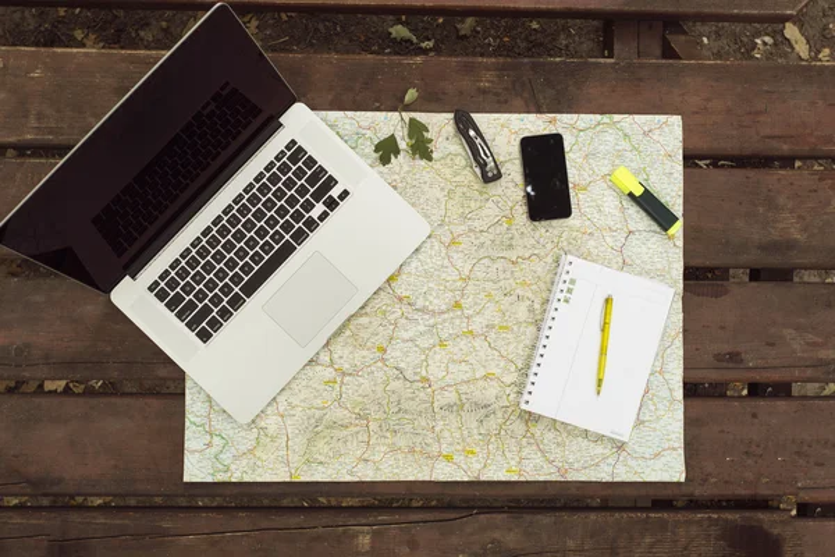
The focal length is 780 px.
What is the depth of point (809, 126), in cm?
112.9
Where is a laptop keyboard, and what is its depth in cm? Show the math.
Position in the image: (248, 241)
Endpoints: (176, 315), (322, 166)
Apparent size = √((322 - 176)² + (315 - 166)²) = 209 px
Real size ≈ 27.8 cm
Distance from the camera = focal length · real size / apparent size = 780 · 27.8 / 209 = 103.8 cm
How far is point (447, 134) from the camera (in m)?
1.095
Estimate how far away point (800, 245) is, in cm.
112.4
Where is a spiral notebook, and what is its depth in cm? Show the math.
Position in the image: (582, 348)
Endpoints: (574, 425), (618, 272)
Apparent size = √((618 - 574)² + (425 - 272)²) = 159 px
Real size ≈ 21.9 cm
Distance from the camera = focal length · real size / apparent size = 780 · 21.9 / 159 = 107.4 cm
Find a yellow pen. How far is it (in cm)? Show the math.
Position in the image: (604, 340)
Endpoints: (599, 396), (610, 295)
Apparent size = √((610 - 599)² + (396 - 295)²) = 102 px
Real size ≈ 13.7 cm
Distance from the camera = focal length · real size / apparent size = 780 · 13.7 / 102 = 104.8 cm
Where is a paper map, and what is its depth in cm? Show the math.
Position in the image: (472, 326)
Endpoints: (188, 481), (681, 159)
Apparent size = √((681 - 188)² + (481 - 159)²) = 589 px
Real size ≈ 81.6 cm
Distance from the camera = focal length · real size / apparent size = 780 · 81.6 / 589 = 108.1 cm
